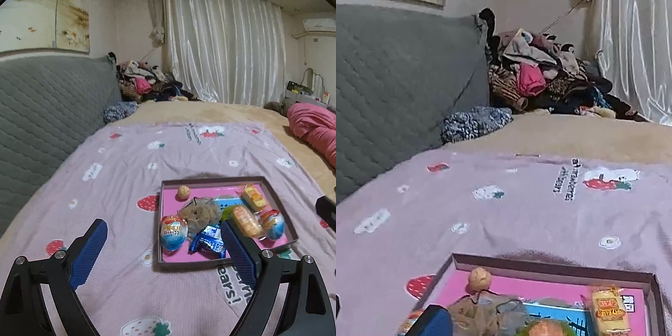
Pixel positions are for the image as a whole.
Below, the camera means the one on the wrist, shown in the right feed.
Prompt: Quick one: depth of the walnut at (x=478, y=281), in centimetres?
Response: The camera is 41.1 cm from the walnut at (x=478, y=281).

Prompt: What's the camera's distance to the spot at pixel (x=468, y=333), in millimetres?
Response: Approximately 318 mm.

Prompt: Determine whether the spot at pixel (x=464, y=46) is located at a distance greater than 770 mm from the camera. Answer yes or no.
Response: yes

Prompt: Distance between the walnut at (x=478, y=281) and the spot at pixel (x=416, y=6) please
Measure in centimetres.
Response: About 152.7 cm, straight-line.

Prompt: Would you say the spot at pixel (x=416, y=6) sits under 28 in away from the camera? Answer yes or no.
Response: no

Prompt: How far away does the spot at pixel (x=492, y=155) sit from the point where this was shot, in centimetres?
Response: Depth: 97.8 cm.

